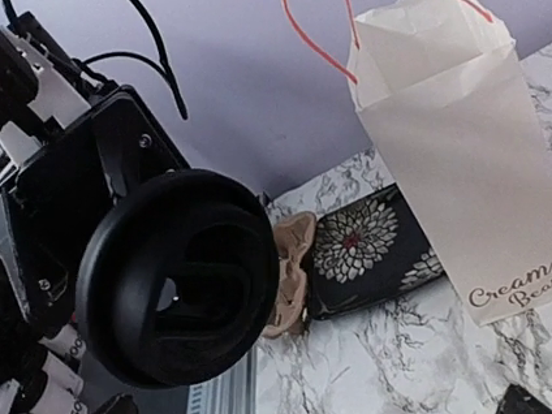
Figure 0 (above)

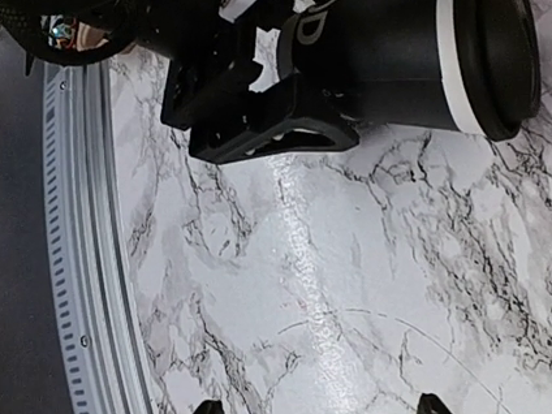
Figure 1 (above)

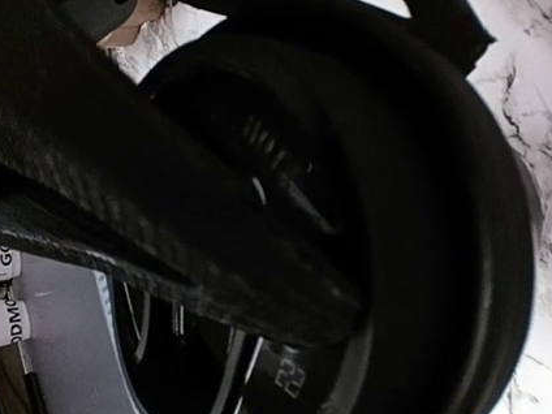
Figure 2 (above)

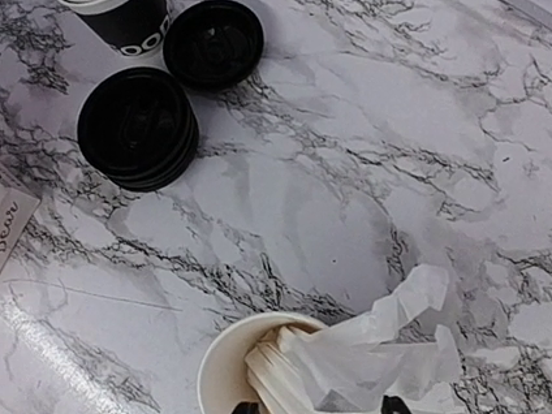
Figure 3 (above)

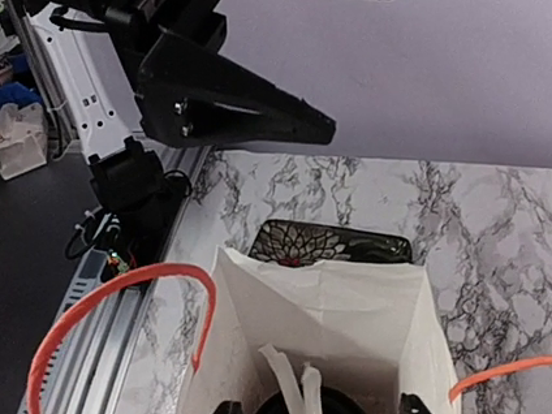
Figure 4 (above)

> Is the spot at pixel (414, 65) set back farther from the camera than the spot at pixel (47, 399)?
Yes
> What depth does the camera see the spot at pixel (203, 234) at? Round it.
60 centimeters
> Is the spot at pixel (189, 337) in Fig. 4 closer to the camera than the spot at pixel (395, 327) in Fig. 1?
No
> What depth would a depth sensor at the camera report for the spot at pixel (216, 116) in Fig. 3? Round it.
38 centimeters
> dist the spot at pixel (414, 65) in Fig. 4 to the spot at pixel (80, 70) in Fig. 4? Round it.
45 centimeters
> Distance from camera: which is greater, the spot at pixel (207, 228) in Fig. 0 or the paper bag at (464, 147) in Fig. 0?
The paper bag at (464, 147) in Fig. 0
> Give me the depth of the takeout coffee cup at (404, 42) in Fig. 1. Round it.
16 centimeters
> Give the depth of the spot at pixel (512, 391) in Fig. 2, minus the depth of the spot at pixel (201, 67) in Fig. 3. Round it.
-24 centimeters
